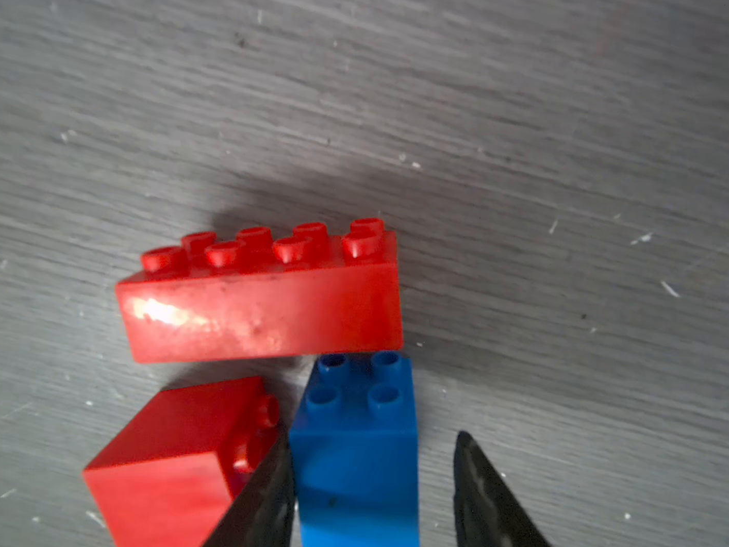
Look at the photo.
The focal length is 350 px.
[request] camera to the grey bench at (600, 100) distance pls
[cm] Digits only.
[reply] 9.2
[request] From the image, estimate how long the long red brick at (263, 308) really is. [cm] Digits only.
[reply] 6.4
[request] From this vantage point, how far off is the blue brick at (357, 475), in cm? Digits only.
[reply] 7.8
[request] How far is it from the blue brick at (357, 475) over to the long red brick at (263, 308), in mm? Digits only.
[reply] 41
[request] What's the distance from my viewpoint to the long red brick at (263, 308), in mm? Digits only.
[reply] 80
